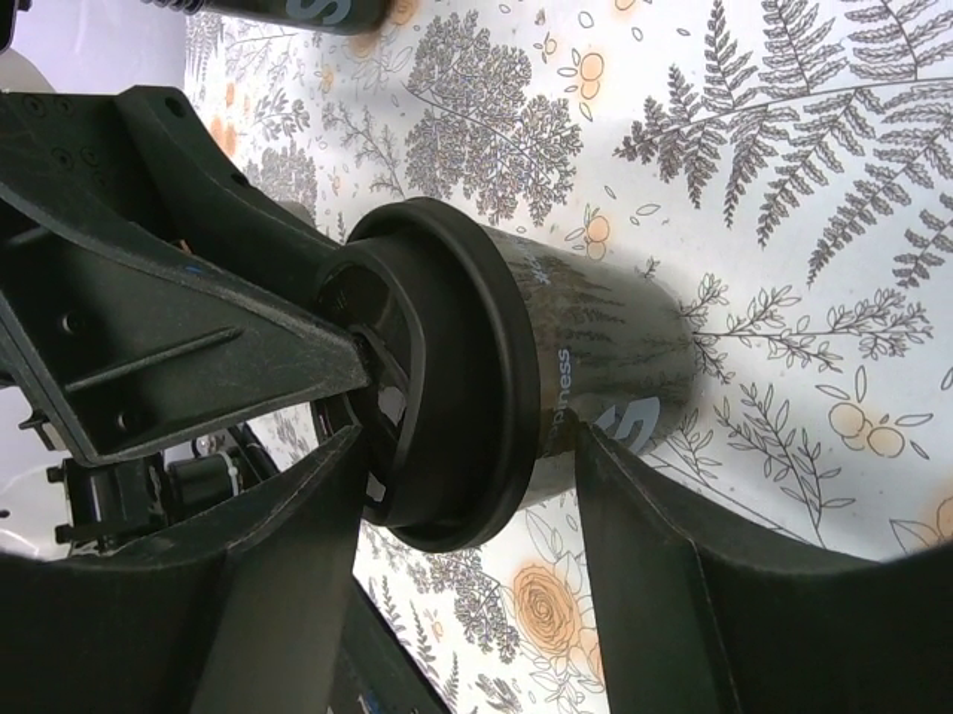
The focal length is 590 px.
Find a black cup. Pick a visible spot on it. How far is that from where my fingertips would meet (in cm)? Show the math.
Where the fingertips would meet: at (471, 438), depth ≈ 14.9 cm
Black cup: at (521, 341), depth ≈ 12.3 cm
Forward = object depth - fingertip depth = 12.3 - 14.9 = -2.6 cm
Right of the fingertips ≈ 1.1 cm
Down from the fingertips ≈ -2.4 cm
Total distance = √(forward² + right² + down²) = √((-2.6)² + 1.1² + (-2.4)²) = 3.7 cm
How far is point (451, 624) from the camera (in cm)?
31.3
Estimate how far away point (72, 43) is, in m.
0.57
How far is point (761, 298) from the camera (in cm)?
17.6
